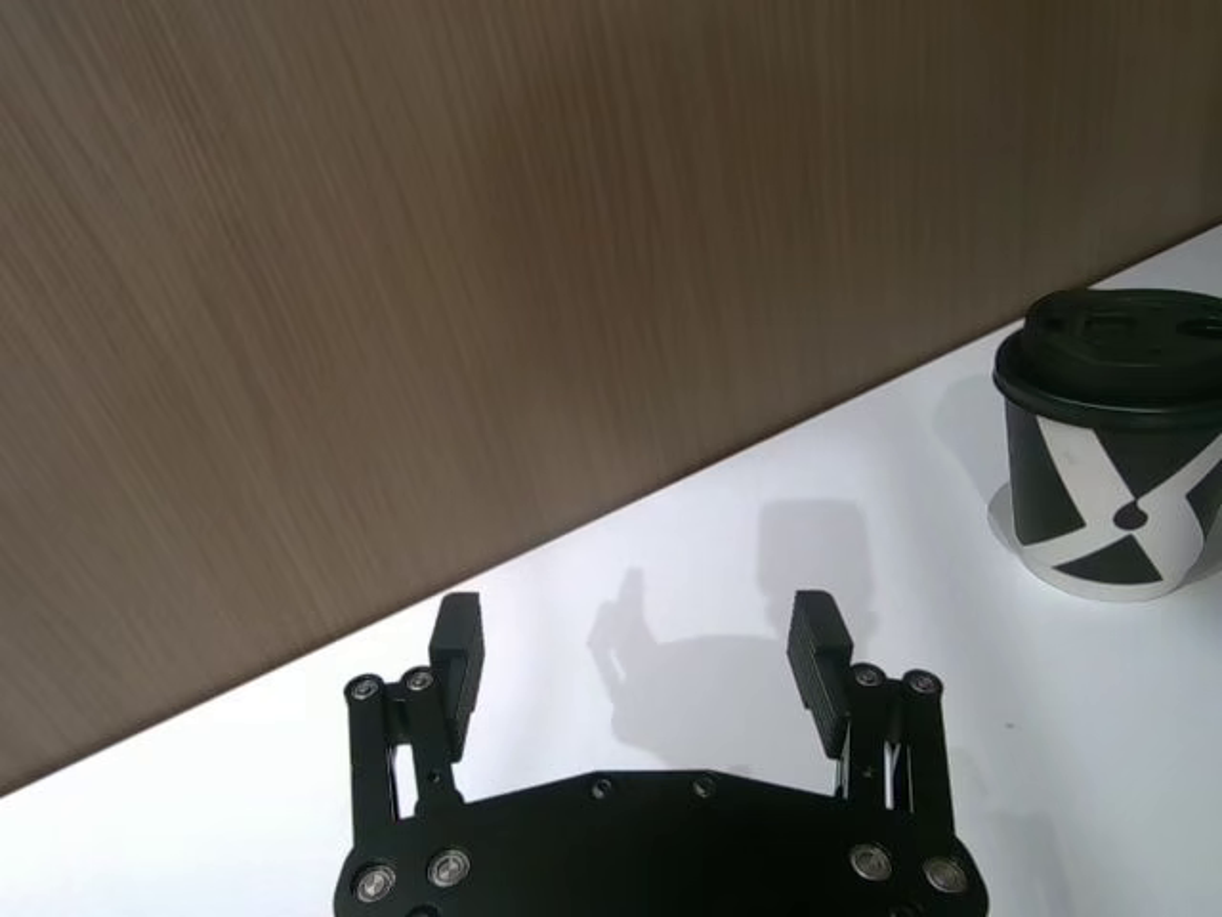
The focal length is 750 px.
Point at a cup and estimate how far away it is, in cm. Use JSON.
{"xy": [1110, 373], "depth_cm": 25.3}
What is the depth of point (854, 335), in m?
0.475
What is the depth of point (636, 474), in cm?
44.0
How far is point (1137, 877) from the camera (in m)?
0.203
